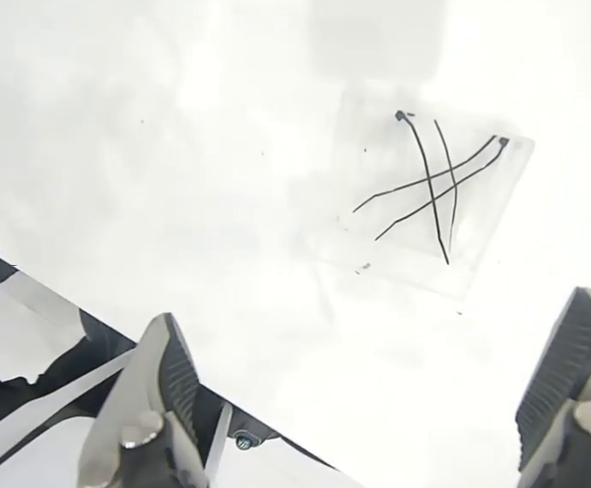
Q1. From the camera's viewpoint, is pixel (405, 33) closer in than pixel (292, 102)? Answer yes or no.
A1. Yes.

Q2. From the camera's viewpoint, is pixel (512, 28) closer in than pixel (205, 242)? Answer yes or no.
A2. Yes.

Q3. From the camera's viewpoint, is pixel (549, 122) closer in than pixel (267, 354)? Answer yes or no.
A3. Yes.

